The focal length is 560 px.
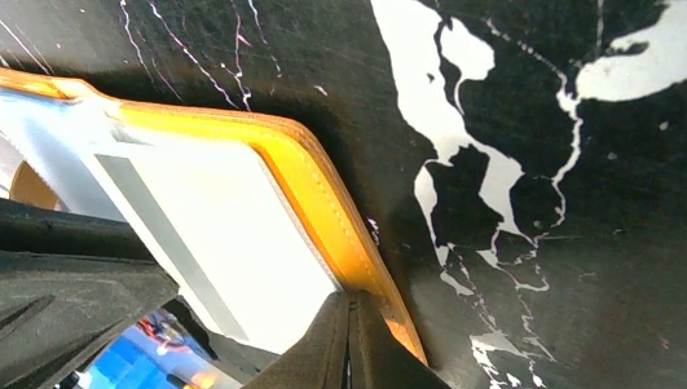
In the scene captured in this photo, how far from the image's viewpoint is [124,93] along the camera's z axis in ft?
0.484

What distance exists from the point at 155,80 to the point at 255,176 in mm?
36

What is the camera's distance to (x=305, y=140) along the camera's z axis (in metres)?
0.105

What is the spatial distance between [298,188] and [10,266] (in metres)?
0.097

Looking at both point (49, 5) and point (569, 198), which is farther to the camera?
point (49, 5)

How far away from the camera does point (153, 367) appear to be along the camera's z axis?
76.6 centimetres

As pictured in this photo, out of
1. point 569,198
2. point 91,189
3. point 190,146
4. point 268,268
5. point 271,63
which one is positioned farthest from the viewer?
point 91,189

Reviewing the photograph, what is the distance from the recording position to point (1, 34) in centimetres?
17.0

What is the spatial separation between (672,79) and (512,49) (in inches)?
0.70

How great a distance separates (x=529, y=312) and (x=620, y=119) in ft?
0.175

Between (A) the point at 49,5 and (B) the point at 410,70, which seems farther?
(A) the point at 49,5

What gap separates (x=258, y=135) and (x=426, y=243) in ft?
0.130

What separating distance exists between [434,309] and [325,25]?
7.6 centimetres

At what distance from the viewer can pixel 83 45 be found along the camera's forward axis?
0.141 m

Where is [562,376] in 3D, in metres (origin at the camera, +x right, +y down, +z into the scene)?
(0.048, 0.040, 0.120)

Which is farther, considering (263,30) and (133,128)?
(133,128)

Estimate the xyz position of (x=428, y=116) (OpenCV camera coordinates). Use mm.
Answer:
(13, -12, 85)

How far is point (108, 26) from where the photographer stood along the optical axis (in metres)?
0.126

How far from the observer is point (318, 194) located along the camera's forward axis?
11.3 cm

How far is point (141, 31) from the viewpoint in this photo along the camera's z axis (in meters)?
0.119

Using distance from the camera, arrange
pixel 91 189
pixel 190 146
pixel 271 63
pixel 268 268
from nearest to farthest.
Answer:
pixel 271 63 < pixel 190 146 < pixel 268 268 < pixel 91 189

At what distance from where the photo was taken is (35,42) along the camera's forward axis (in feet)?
0.520

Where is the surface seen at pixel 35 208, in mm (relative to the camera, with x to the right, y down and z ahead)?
(-99, 5, 181)
